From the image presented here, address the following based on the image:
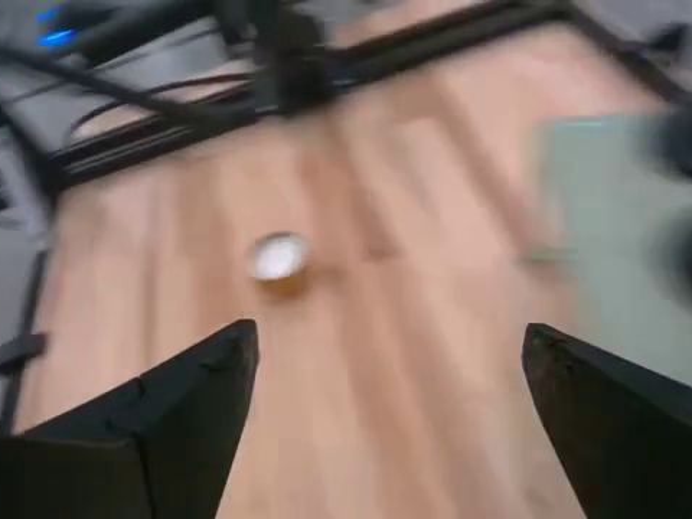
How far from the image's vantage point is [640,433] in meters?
0.070

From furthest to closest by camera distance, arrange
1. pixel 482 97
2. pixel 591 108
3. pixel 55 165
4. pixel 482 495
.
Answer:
1. pixel 55 165
2. pixel 482 97
3. pixel 591 108
4. pixel 482 495

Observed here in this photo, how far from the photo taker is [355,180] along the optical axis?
537 millimetres

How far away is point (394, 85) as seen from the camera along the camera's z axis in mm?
628

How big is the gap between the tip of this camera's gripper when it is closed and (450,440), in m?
0.278

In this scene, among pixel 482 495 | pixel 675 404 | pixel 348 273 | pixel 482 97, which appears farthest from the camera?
pixel 482 97

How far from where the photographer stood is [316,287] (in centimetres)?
46.2

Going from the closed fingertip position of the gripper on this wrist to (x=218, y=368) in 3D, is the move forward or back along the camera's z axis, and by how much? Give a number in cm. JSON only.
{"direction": "back", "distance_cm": 2.8}

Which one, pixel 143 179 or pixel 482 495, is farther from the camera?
pixel 143 179

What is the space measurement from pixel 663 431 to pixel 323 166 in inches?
20.52

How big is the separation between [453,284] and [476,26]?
41.7cm

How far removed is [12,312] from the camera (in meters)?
0.535

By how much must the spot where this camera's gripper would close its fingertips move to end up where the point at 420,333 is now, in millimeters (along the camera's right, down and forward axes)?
(54, 46, 300)

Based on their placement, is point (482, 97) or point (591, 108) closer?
point (591, 108)

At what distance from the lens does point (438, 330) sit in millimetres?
407

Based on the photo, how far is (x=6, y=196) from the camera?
0.653 metres

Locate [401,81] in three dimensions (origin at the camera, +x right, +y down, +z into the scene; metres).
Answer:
(0.074, -0.239, 0.629)

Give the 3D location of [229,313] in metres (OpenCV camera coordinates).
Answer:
(-0.115, 0.054, 0.466)

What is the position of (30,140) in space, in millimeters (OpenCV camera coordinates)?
(-408, -154, 604)

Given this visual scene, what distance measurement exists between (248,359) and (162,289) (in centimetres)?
44.3

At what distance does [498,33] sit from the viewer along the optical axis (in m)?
0.640

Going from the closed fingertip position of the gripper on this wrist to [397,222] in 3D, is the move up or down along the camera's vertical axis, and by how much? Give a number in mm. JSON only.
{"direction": "up", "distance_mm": 57}

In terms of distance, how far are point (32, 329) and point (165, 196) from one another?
211 millimetres

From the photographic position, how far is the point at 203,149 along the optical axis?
63.7 cm

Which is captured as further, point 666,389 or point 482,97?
point 482,97

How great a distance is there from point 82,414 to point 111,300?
50.0cm

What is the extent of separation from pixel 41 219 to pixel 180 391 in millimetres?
639
